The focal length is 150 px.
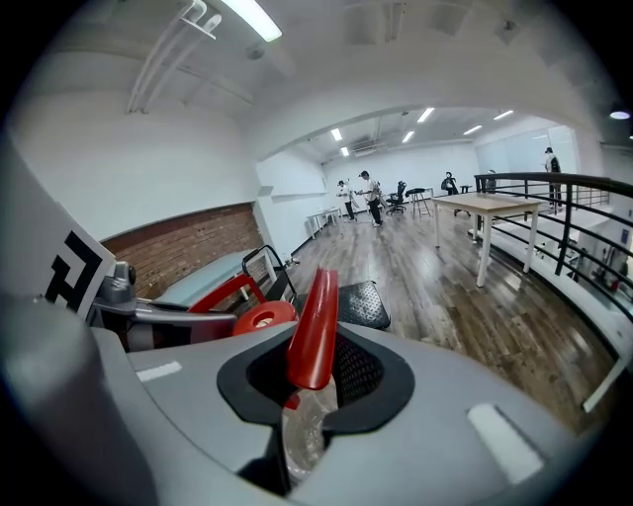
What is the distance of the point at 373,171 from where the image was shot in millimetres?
5999

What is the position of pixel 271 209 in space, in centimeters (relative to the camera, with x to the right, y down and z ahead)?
(-90.4, -79.0, 273.0)

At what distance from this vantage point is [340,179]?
21.508ft

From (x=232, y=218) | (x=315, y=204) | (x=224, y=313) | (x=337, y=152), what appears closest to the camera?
(x=224, y=313)

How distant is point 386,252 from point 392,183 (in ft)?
17.125

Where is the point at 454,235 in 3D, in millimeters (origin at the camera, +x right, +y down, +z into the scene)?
(2357, -248, 2037)

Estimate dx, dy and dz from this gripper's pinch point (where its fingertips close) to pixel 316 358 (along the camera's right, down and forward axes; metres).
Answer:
(0.006, 0.000, -0.043)

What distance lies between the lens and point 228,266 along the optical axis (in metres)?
1.221

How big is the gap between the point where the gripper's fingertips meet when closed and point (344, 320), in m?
1.065

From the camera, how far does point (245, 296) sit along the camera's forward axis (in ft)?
6.531

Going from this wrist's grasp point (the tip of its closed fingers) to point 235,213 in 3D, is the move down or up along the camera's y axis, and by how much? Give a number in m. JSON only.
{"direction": "up", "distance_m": 0.624}

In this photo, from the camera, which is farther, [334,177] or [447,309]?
[334,177]

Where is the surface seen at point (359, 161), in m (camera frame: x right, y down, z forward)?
(1.857, -4.008, 6.016)

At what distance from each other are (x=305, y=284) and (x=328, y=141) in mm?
5519

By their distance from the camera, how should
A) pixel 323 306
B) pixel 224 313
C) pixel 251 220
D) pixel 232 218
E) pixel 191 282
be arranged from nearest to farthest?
pixel 323 306, pixel 224 313, pixel 191 282, pixel 232 218, pixel 251 220

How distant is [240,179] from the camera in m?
2.116

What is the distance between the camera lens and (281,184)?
338.1 cm

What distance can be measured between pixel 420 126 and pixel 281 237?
285.53 inches

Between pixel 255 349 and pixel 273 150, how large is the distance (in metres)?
2.774

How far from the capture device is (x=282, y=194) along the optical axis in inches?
132.27

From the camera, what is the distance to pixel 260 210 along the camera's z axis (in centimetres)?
247.5

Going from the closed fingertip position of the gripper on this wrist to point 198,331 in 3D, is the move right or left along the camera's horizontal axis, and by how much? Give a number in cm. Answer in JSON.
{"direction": "left", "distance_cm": 9.3}

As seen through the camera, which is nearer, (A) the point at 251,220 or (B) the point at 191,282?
(B) the point at 191,282

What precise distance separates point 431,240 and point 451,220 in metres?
1.364

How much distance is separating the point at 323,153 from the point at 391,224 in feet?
15.879

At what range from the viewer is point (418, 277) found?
1460 mm
